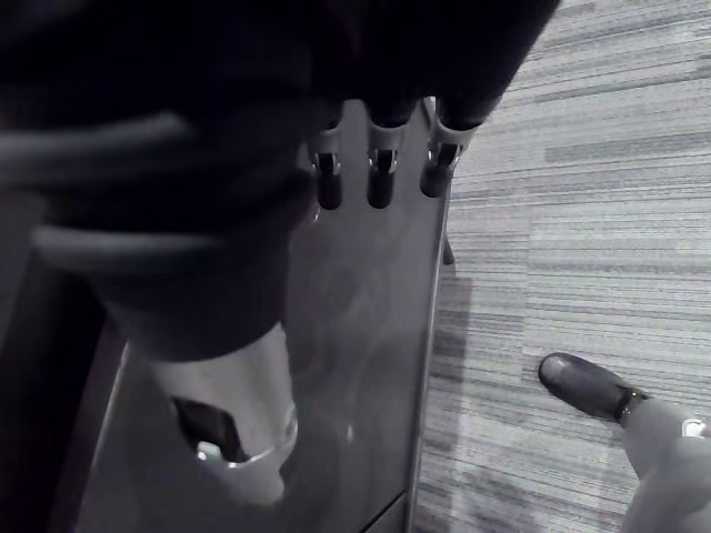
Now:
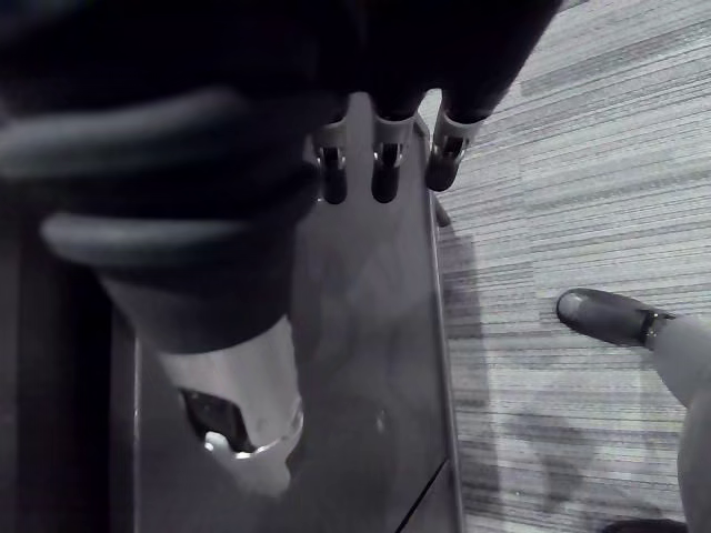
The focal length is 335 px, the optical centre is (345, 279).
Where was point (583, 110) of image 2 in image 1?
[599, 186]
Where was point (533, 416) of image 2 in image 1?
[496, 472]
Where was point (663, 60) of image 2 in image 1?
[681, 157]
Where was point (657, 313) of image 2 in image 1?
[635, 392]
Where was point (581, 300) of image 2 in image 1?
[564, 365]
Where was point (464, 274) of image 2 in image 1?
[457, 315]
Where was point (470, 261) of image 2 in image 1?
[465, 303]
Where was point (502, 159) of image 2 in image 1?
[514, 214]
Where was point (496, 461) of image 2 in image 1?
[450, 510]
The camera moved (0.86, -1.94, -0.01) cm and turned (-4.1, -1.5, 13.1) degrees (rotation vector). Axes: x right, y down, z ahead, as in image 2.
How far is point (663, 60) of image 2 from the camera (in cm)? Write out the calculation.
Same point in image 1: (681, 157)
Lens distortion: too large to triangulate
Depth by eye ≈ 54.2 cm
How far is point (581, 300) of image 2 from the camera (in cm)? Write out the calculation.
Same point in image 1: (564, 365)
Lens distortion: small
Corrected for the turn = (564, 365) rotated by (4.1, 1.5, -13.1) degrees = (586, 288)
Disparity in y = 288 - 300 = -12 px
Pixels from centre = 288 - 279 = 9 px
Depth = (focal length × move down - pixels from centre × move ahead) / disparity = (335 × (-1.94) - 9 × (-0.01)) / (-12) = (-649.9 - (-0.09)) / (-12) = -649.81 / (-12) = 54.2 cm
